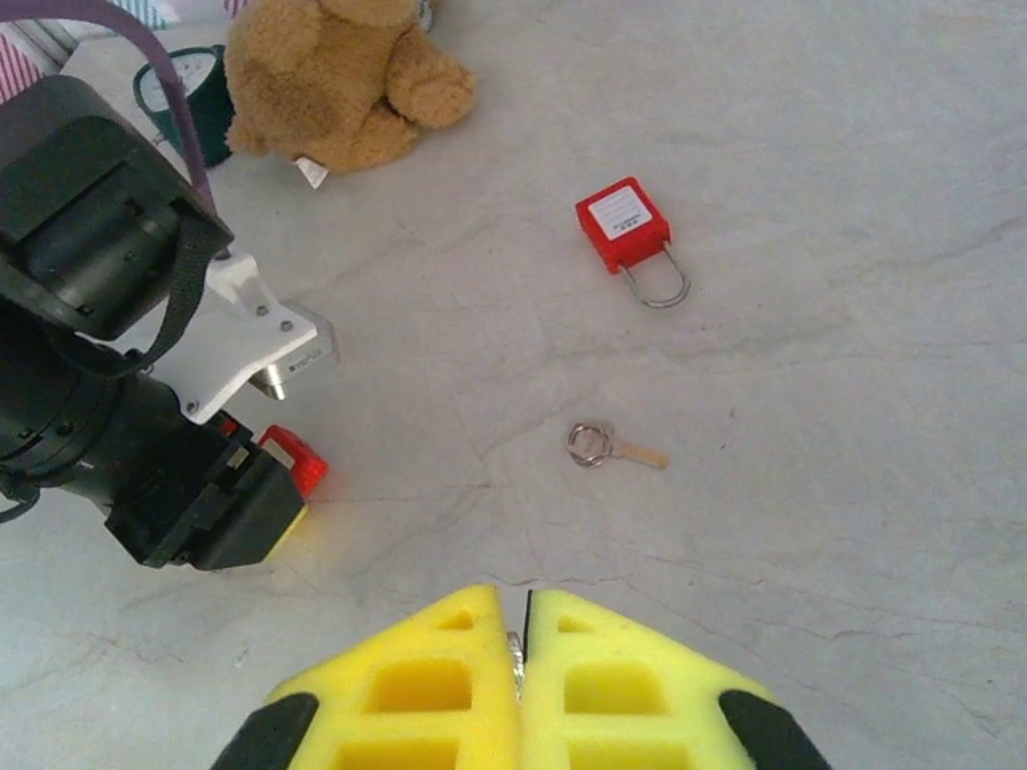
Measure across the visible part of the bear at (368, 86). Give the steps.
Physical span: about 16.2 cm
Edge pixels: (228, 86), (475, 86)
Span in the image = 475 - 228 = 247 px
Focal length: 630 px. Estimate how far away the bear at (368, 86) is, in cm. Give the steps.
Depth = focal length * physical span / span in the image = 630 * 16.2 / 247 = 41.3 cm
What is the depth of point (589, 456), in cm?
32.0
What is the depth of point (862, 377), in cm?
29.9
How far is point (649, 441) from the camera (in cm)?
31.6
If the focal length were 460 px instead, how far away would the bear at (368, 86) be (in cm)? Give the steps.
Depth = focal length * physical span / span in the image = 460 * 16.2 / 247 = 30.2 cm
